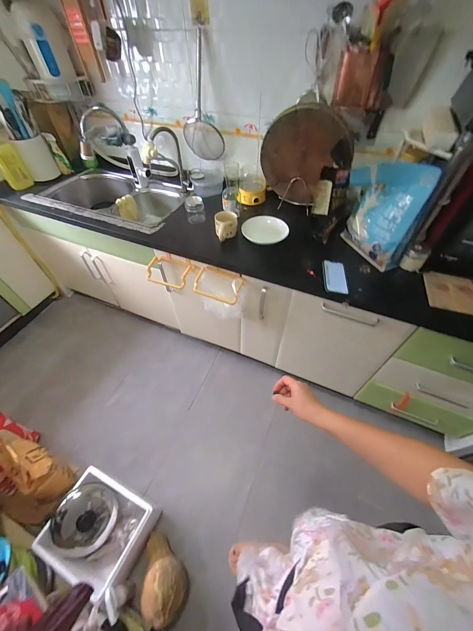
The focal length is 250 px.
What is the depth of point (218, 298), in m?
0.97
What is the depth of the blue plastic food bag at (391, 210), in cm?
91.3
